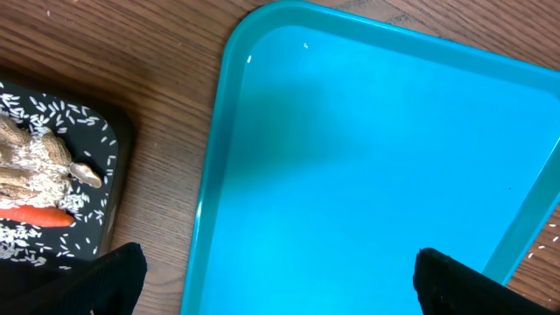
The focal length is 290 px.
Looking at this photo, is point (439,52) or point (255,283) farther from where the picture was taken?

Point (255,283)

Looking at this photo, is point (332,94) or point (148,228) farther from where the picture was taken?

Point (148,228)

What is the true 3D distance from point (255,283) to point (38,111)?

23.3 cm

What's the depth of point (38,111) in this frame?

21.0 cm

